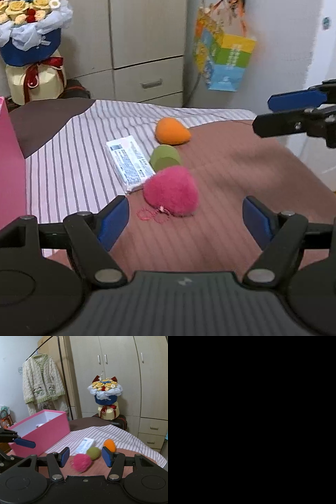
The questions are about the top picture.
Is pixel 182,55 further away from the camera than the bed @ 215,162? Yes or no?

Yes.

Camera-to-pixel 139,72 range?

1.064 m.

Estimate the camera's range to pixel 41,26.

0.534 m.

